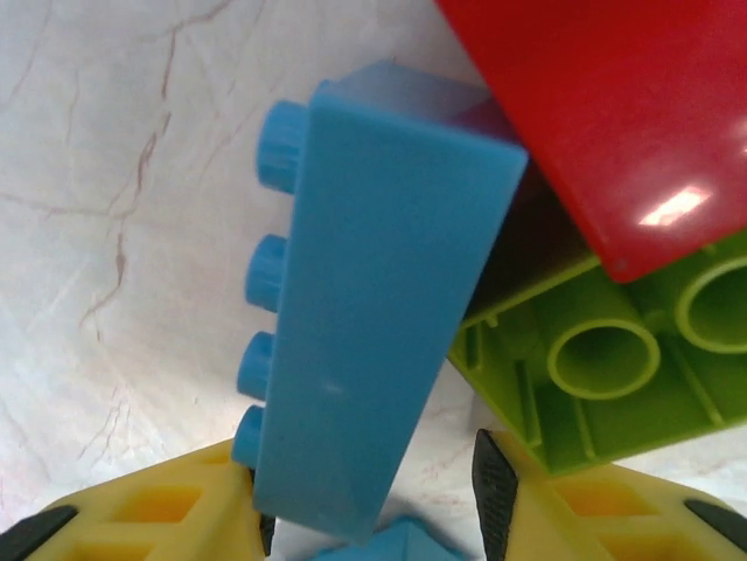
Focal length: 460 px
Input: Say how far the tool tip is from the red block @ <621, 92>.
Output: 7.8 centimetres
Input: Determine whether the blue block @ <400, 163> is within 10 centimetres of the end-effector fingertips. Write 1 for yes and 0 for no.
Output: 1
